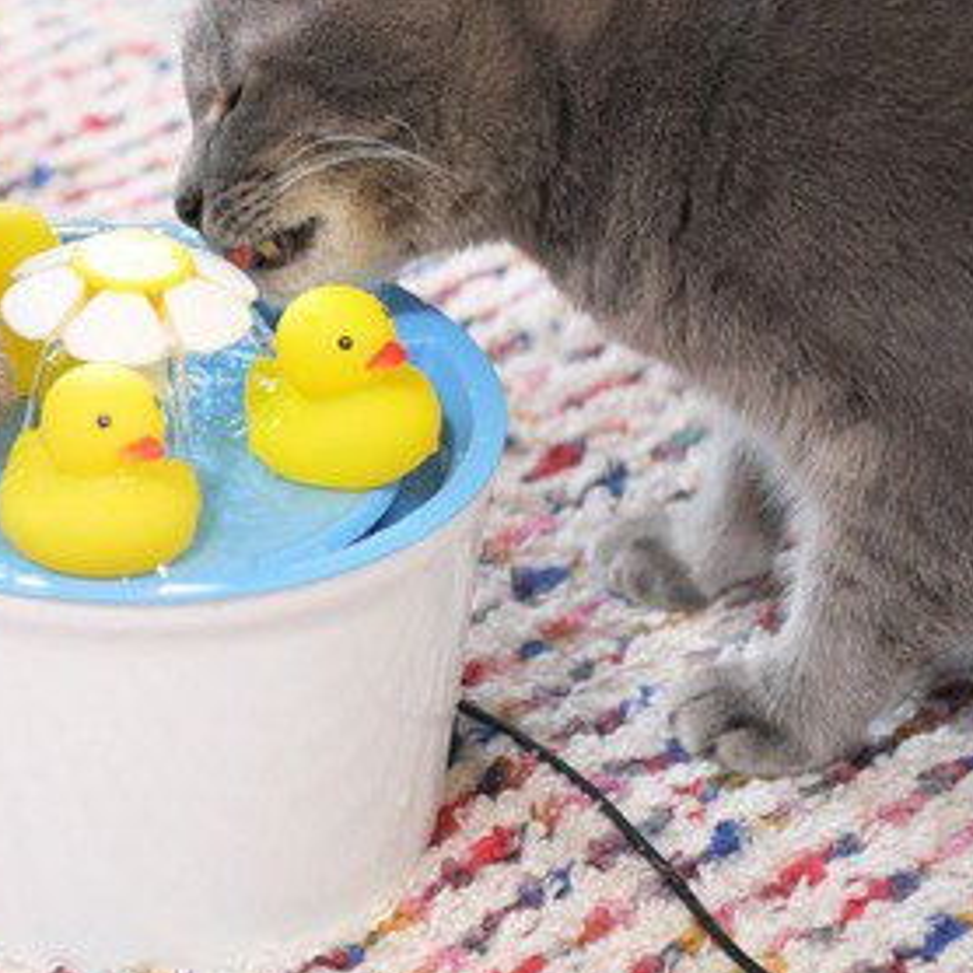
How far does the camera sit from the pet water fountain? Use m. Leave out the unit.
0.800
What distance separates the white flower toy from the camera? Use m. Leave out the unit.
0.840
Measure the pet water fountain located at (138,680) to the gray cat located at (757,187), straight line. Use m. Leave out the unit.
0.199
